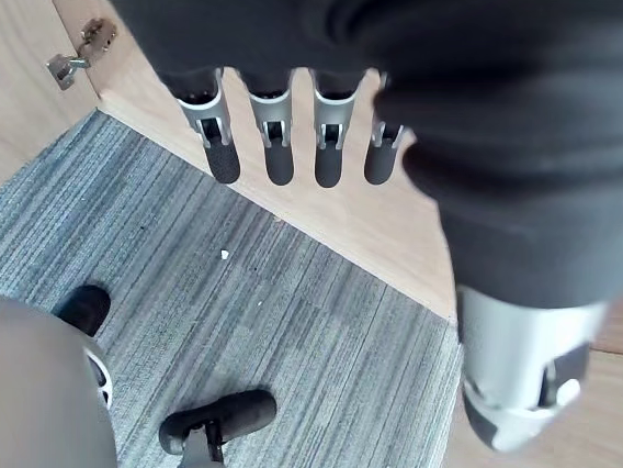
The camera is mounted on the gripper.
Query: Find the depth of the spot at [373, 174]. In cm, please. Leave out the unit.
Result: 15.5
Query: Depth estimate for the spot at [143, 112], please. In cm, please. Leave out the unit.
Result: 54.1
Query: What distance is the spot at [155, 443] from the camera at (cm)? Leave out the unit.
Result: 53.7
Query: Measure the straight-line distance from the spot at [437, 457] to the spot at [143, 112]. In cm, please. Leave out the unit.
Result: 87.3
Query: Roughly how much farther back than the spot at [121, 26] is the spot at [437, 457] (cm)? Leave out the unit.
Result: 24.4
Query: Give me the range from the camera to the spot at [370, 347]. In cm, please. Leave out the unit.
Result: 68.4
